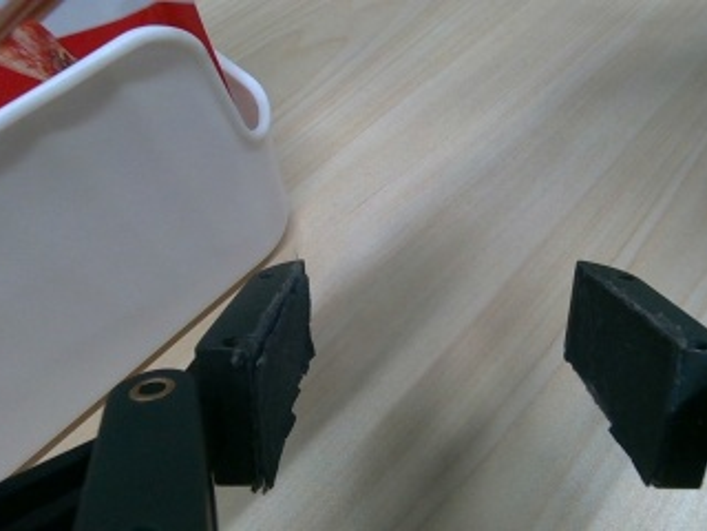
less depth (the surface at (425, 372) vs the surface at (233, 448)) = the surface at (233, 448)
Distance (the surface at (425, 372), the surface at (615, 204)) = 3.5 inches
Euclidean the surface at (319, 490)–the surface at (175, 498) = 3.6 inches
